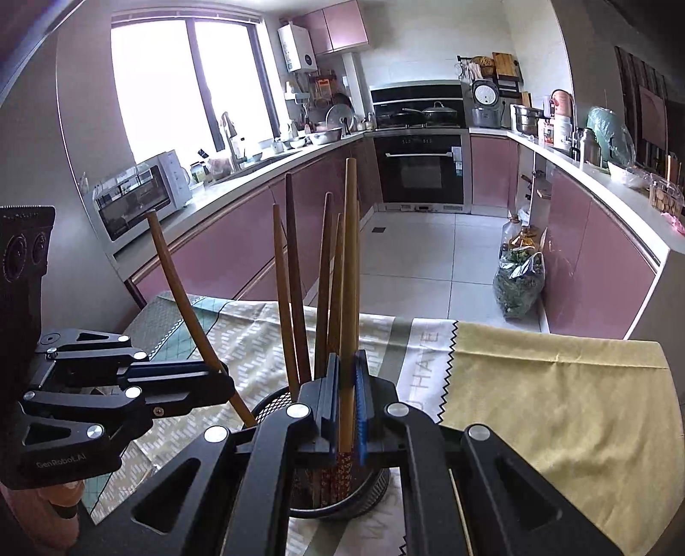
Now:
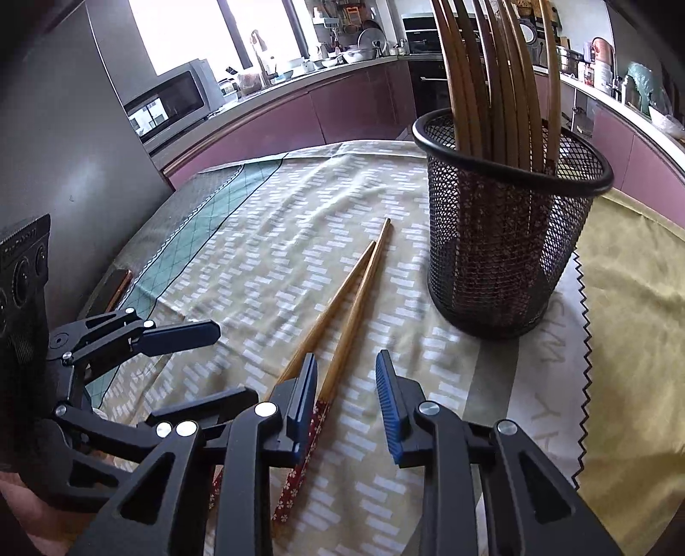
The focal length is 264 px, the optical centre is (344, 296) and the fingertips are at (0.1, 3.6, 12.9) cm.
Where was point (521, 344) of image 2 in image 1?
[348, 526]
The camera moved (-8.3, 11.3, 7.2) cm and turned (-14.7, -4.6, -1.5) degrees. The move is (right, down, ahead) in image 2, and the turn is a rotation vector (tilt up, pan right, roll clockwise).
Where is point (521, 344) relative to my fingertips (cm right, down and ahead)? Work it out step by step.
In image 1: (348, 526)
Lens distortion: too large to triangulate
Depth ≈ 11.8 cm
Right of the camera ≈ 9.6 cm
Down from the camera ≈ 2.6 cm
Offset = (right, down, depth) - fingertips = (9.6, 2.6, 11.8) - (0.1, 3.6, 12.9) = (9.5, -1.0, -1.1) cm
If I closed now, would that point be between the fingertips? no
